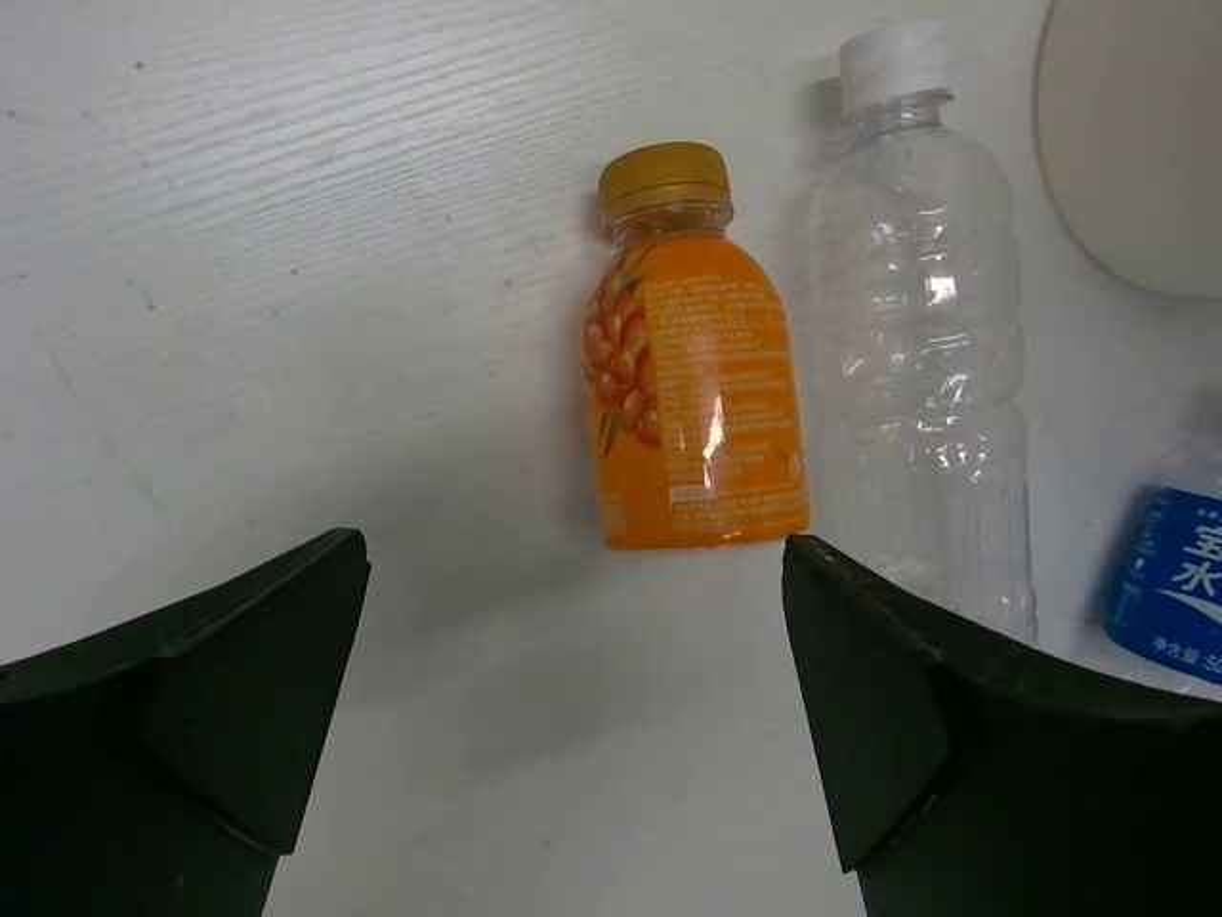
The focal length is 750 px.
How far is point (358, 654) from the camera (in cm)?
26.2
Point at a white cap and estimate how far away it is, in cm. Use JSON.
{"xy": [892, 62], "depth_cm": 21.6}
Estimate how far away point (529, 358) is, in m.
0.253
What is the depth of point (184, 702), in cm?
8.7
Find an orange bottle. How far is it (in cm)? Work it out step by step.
Location: (684, 335)
Edges: (658, 146), (710, 544)
Size in pixels = √((710 − 658)² + (544 − 146)²) = 401 px
Actual size ≈ 11.4 cm
Depth = focal length × actual size / size in pixels = 750 × 11.4 / 401 = 21.3 cm
